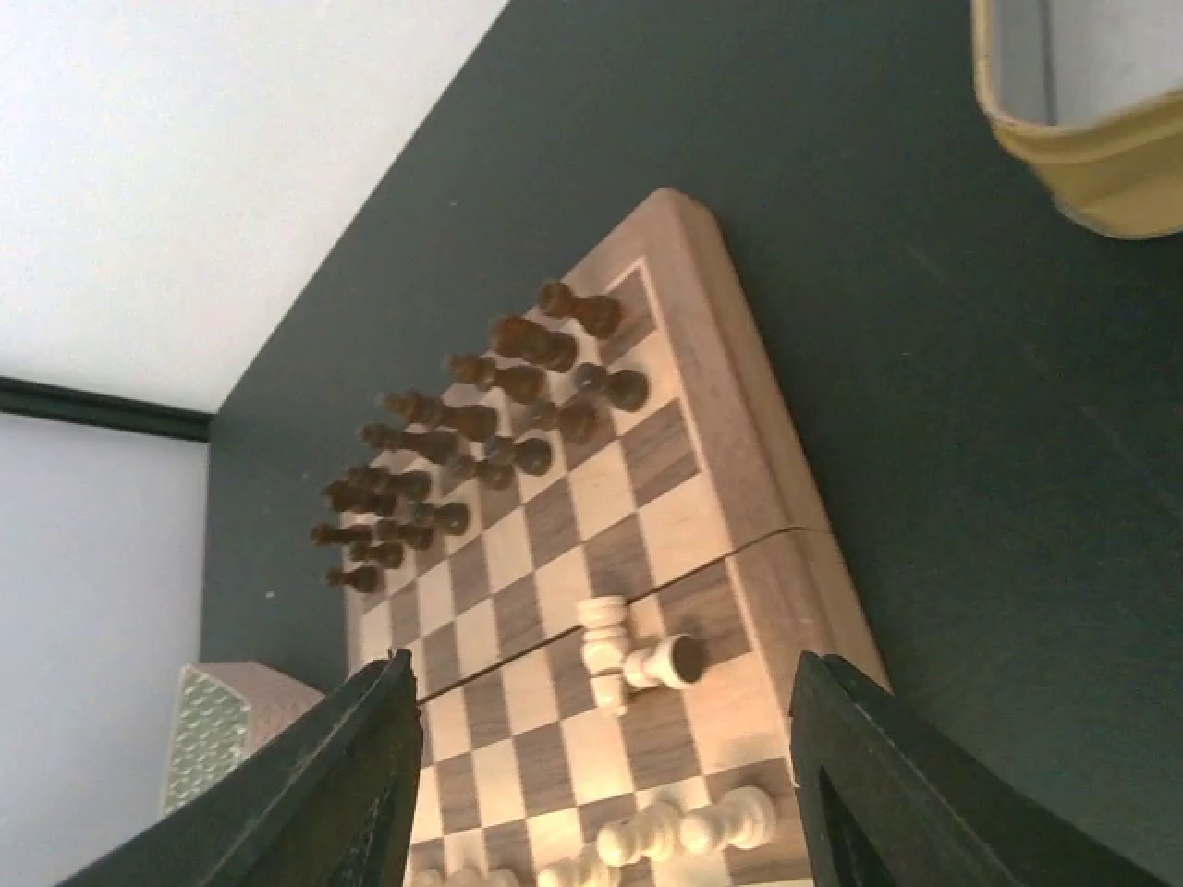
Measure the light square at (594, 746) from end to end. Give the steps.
Real size ≈ 2.8 cm
Edges: (588, 713), (605, 796)
Apparent size = √((605 - 588)² + (796 - 713)²) = 85 px
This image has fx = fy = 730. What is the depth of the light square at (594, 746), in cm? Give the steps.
Distance from the camera = focal length × real size / apparent size = 730 × 2.8 / 85 = 24.0 cm
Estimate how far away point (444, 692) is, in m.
0.33
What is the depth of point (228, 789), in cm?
6.0
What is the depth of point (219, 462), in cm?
77.1
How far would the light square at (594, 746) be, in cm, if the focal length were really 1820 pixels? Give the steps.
Distance from the camera = focal length × real size / apparent size = 1820 × 2.8 / 85 = 60.0 cm
